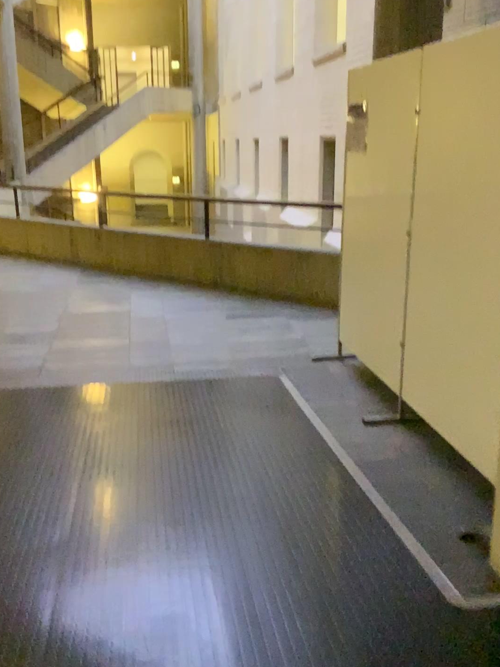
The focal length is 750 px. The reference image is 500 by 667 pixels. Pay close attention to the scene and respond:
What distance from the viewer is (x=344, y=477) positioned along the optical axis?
10.5ft

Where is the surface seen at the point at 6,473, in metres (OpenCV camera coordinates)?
(-1.05, 0.61, 3.20)

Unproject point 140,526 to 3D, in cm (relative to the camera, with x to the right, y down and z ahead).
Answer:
(-41, 71, 275)

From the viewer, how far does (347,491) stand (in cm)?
306

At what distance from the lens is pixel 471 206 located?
3.19 metres

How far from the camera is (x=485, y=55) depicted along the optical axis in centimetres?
297

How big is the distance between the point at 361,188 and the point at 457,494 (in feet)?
6.77

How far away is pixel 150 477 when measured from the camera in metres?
3.20

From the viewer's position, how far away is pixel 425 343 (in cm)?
376

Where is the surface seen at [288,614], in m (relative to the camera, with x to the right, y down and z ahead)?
(0.11, 0.83, 2.20)

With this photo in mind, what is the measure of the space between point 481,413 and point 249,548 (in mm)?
1221

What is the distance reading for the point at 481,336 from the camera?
10.4 ft

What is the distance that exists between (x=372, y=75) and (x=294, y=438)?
2.21 metres

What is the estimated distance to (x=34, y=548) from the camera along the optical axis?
8.43 feet

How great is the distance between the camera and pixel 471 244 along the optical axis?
3.22 meters

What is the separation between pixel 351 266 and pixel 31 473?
2494 mm

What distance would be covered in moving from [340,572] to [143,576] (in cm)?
64
